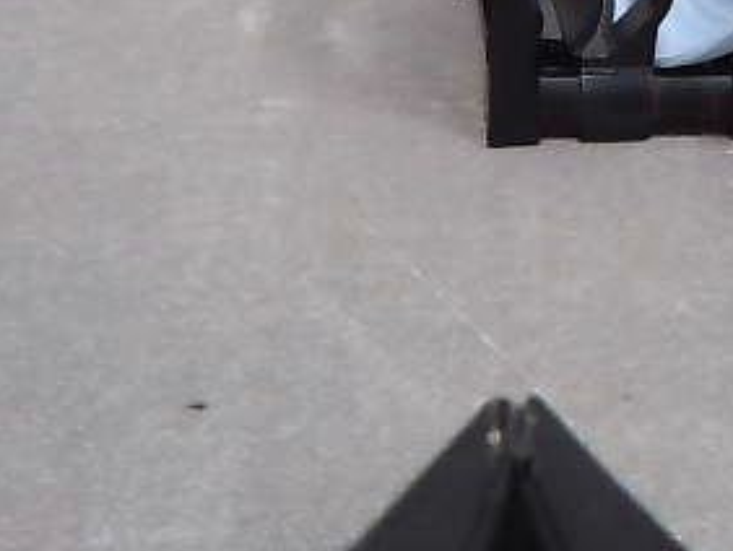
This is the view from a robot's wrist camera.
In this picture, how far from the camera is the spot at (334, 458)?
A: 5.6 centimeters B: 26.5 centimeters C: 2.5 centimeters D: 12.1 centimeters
B

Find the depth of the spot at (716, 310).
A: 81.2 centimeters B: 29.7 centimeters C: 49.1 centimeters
B

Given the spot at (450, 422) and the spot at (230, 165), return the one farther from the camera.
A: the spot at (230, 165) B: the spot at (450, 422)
A

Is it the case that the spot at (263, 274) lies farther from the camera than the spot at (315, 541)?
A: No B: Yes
B

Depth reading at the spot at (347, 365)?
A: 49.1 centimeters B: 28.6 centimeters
B

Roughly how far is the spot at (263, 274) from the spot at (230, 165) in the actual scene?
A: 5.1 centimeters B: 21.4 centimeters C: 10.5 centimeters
A

